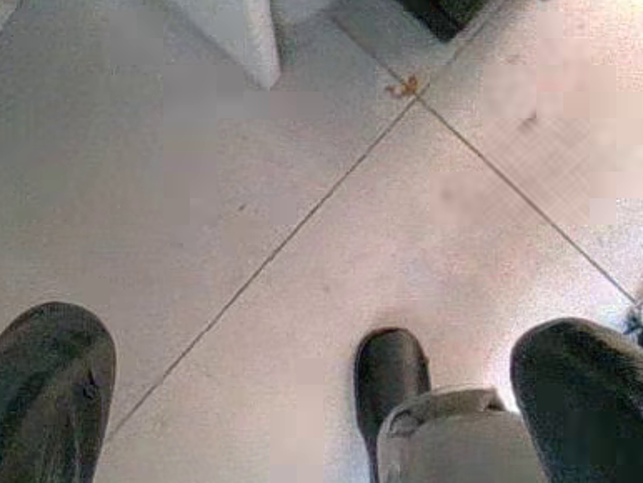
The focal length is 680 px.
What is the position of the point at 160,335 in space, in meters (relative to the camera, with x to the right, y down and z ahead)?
(-0.155, 0.090, 0.641)

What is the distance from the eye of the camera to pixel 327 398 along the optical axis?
639 millimetres

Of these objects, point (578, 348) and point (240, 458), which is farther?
point (240, 458)

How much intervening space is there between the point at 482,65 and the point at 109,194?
36.5 cm

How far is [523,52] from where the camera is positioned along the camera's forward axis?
641mm

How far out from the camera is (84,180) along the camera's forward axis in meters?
0.645

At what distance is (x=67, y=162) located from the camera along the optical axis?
64.7cm

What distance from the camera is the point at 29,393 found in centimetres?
7.1

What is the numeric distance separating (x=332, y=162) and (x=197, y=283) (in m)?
0.170

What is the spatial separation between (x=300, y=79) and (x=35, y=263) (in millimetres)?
309

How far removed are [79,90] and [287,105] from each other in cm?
20.0

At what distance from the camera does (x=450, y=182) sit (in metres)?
0.641

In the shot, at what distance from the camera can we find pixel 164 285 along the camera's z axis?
641 millimetres

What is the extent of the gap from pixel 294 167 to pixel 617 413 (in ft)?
1.882

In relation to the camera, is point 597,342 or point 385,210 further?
point 385,210

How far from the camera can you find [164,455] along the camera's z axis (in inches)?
25.10

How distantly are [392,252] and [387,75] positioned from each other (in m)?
0.161

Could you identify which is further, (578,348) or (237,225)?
(237,225)

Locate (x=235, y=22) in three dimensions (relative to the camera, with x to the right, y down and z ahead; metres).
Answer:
(-0.058, -0.147, 0.468)

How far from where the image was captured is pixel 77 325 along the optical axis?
0.092m

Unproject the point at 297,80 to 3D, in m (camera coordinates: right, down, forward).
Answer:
(-0.023, -0.147, 0.642)
